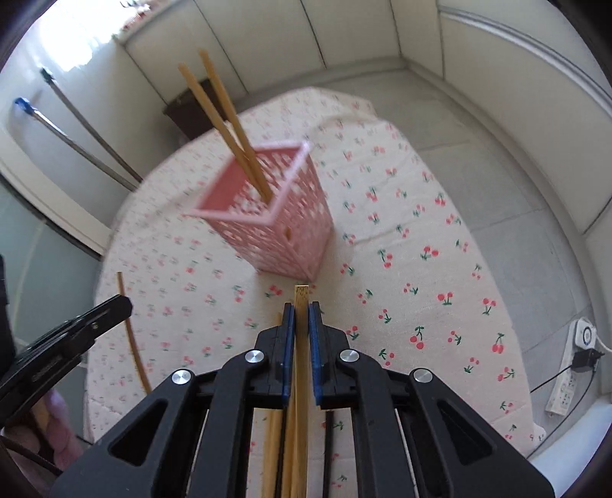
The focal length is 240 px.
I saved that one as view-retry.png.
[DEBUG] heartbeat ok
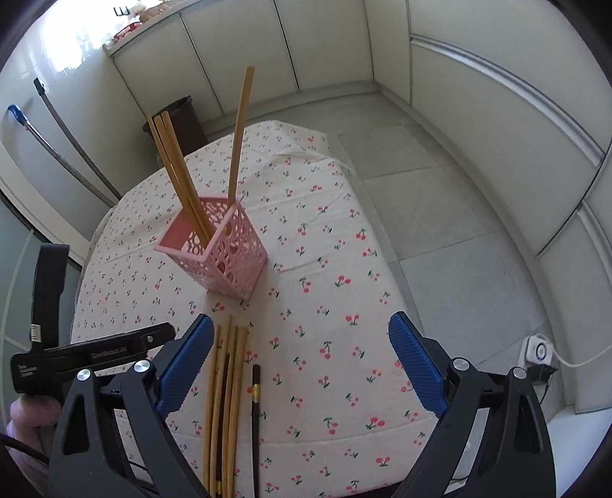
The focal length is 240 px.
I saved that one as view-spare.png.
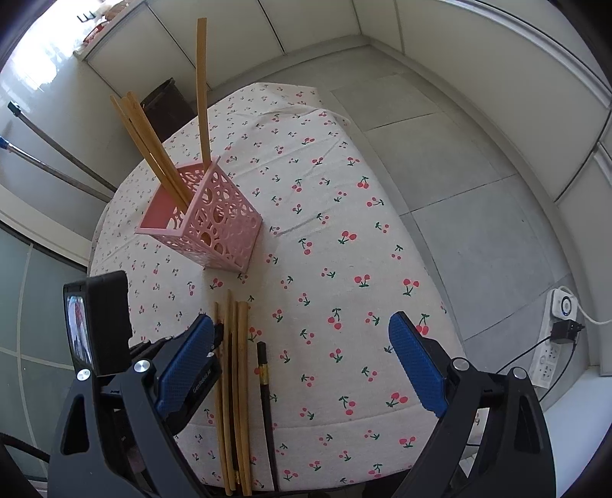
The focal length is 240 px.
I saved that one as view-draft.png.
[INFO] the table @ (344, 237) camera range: 0.224 metres
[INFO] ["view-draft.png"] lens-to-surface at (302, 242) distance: 0.237 metres
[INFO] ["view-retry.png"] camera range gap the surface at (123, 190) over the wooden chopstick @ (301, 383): 0.500 metres
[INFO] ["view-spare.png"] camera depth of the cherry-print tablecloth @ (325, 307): 0.245 metres
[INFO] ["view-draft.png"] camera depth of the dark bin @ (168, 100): 0.686 metres
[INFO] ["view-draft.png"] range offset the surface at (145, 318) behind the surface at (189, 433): 0.081 metres
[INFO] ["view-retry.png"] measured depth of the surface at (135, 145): 0.694 metres
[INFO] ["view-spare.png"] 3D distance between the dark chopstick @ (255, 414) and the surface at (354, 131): 0.958 metres
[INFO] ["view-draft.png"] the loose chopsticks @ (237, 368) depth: 0.209 metres
